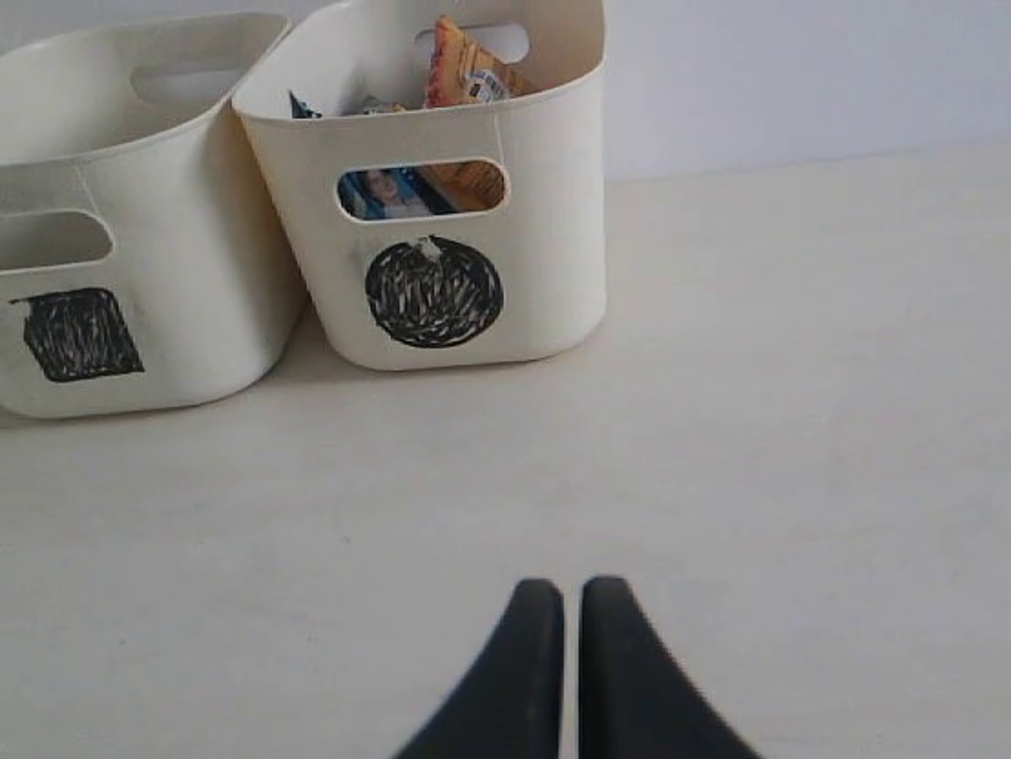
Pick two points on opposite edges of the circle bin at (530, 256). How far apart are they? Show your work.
Real size ≈ 15.9 cm
Opposite edges: (269, 185), (603, 183)
Size in pixels = sqrt((603 - 269)^2 + (185 - 183)^2) = 334 px
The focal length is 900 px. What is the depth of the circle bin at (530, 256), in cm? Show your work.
Distance = focal length * real size / size in pixels = 900 * 15.9 / 334 = 42.8 cm
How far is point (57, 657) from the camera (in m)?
0.35
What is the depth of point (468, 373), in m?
0.48
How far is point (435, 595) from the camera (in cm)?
35.8
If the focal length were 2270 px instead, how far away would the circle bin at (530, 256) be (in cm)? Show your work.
Distance = focal length * real size / size in pixels = 2270 * 15.9 / 334 = 108.1 cm
